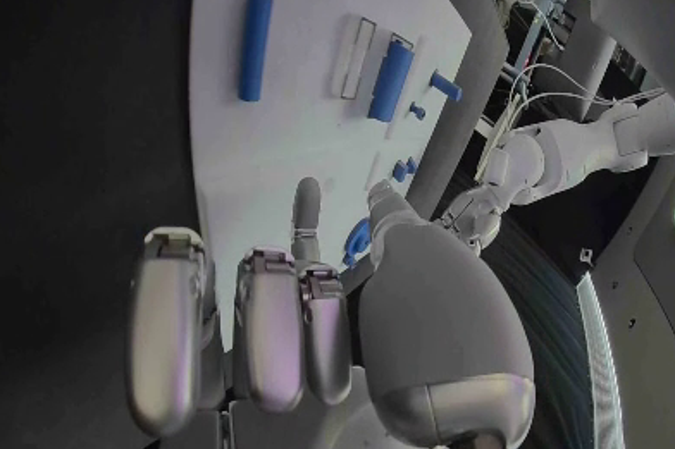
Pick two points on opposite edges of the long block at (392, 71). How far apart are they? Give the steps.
Real span ≈ 6.0 cm
Opposite edges: (377, 118), (403, 42)
Span in pixels = sqrt((403 - 377)^2 + (118 - 42)^2) = 80 px
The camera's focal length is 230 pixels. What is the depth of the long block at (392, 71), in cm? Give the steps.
Distance = focal length * real span / span in pixels = 230 * 6.0 / 80 = 17.2 cm
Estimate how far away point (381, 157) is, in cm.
30.0
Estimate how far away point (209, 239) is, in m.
0.16
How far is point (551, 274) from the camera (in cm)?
189.9
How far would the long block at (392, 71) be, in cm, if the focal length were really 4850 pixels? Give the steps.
Distance = focal length * real span / span in pixels = 4850 * 6.0 / 80 = 363.8 cm
